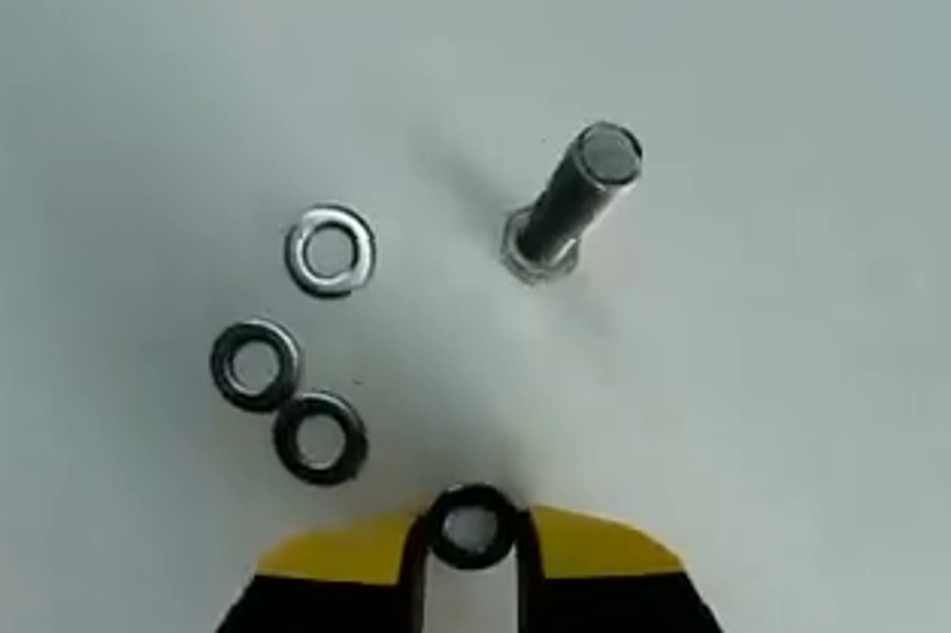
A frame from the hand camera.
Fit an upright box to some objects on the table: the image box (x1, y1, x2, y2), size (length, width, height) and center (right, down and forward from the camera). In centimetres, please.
silver metal bolt: [503, 121, 642, 282]; [1.5, 1.1, 6.0]; [1.4, -1.5, 10.4] cm

